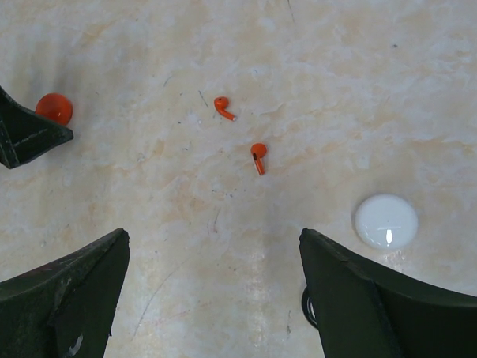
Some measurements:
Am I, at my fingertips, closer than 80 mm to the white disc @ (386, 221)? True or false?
false
